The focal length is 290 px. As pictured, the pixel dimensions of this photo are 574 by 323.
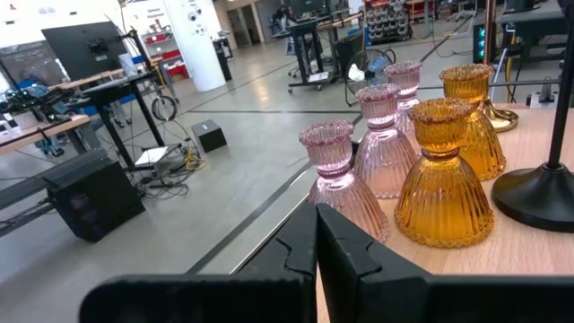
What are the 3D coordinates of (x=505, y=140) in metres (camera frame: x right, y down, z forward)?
(0.239, -0.026, 0.318)

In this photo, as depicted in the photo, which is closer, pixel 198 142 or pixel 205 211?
pixel 205 211

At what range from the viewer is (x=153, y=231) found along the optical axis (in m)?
2.077

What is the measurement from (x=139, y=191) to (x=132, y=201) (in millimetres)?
310

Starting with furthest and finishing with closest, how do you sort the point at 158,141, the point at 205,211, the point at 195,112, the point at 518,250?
the point at 195,112 > the point at 158,141 > the point at 205,211 > the point at 518,250

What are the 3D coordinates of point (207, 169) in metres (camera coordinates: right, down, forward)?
(-0.777, 0.047, 2.754)

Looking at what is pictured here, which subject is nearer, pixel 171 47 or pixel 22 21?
pixel 22 21

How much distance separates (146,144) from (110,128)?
2.511ft

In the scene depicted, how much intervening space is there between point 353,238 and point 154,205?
2.607m

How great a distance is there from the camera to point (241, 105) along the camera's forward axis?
14.070ft

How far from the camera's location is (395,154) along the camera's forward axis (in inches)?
10.31

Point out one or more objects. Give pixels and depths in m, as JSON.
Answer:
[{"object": "pink candle stick holders", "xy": [345, 184], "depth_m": 0.212}]

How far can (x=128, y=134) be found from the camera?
3.757 metres

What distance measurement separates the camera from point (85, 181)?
6.642 feet

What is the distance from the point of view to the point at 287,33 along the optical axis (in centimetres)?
352.6

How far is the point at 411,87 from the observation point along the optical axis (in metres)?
0.300

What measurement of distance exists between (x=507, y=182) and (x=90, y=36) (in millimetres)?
3234

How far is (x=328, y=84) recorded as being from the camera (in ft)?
13.369
